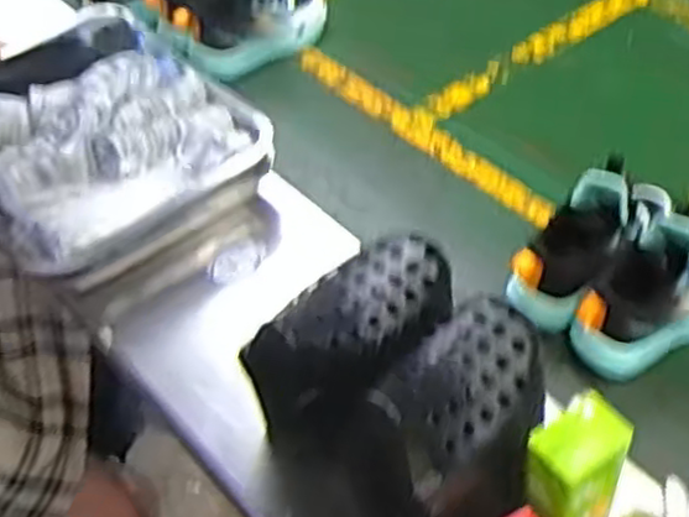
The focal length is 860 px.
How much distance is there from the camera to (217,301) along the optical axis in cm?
82.5

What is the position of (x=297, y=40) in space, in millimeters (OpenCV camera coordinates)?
(-57, -268, 1061)

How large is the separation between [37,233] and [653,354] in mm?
536

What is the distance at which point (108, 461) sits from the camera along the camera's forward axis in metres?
1.107

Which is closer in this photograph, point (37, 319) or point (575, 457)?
point (575, 457)

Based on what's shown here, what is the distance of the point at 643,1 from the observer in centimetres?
111.9

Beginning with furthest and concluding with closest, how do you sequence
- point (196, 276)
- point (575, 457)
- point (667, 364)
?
point (196, 276) > point (667, 364) > point (575, 457)

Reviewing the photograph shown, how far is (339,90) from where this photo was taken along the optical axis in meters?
1.024

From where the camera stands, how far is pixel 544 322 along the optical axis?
0.747 metres

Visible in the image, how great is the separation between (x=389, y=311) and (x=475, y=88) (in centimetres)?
52.0

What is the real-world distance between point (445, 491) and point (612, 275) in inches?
11.39

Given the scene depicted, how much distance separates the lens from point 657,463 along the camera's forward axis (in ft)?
2.196

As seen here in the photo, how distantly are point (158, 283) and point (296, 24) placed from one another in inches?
16.08

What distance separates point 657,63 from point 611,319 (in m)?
0.432

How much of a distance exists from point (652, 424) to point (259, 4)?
639 millimetres

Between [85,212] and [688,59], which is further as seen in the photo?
[688,59]

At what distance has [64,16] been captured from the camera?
1.462 m

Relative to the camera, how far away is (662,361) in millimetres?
731

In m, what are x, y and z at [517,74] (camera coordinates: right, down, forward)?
(0.210, -0.222, 1.030)

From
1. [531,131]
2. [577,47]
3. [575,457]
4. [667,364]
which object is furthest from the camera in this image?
[577,47]

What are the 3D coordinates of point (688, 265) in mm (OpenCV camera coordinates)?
(282, 6, 689)

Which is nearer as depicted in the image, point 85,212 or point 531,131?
point 85,212

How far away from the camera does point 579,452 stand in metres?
0.521
